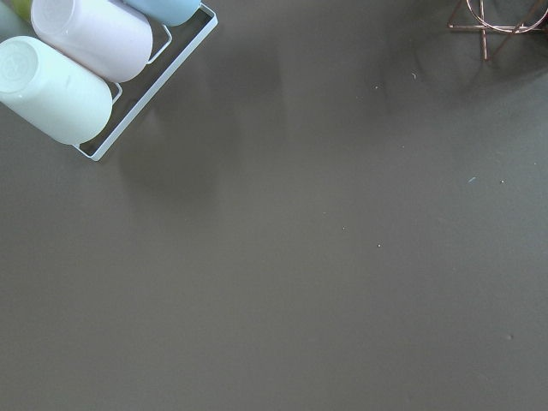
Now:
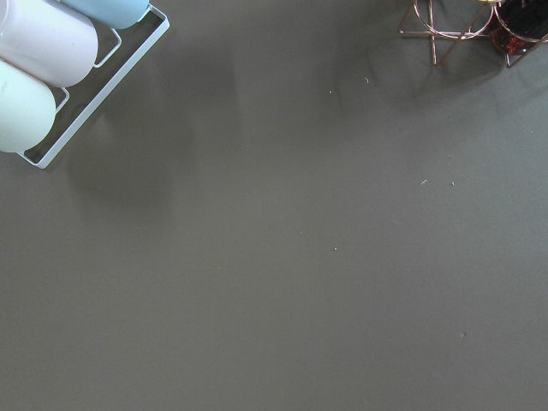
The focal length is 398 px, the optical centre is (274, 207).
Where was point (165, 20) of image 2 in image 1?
[214, 17]
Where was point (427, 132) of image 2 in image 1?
[476, 128]
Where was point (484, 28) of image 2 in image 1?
[539, 22]
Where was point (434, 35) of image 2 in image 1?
[486, 29]
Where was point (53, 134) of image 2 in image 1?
[107, 128]
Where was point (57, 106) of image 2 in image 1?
[112, 101]
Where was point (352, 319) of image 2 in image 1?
[394, 316]
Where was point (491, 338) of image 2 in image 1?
[540, 342]
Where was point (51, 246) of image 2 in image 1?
[103, 234]
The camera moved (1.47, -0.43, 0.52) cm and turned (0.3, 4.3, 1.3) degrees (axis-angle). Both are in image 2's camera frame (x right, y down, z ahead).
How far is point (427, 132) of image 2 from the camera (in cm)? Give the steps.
Same point in image 1: (476, 128)
Lens distortion: small
With the camera's turn undone = (476, 128) rotated by (-0.3, -4.3, -1.3) degrees = (438, 129)
Shift in x = 438 - 427 = 11 px
Pixels from centre = 438 - 274 = 164 px
Depth = (focal length · move right - pixels from centre · move ahead) / shift = (398 · 1.47 - 164 · 0.52) / 11 = (585.06 - 85.28) / 11 = 499.78 / 11 = 45.4 cm
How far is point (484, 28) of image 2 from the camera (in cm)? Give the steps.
Same point in image 1: (539, 22)
Lens distortion: small
With the camera's turn undone = (539, 22) rotated by (-0.3, -4.3, -1.3) degrees = (493, 27)
Shift in x = 493 - 484 = 9 px, too small to triangulate
Estimated depth ≈ 47.4 cm
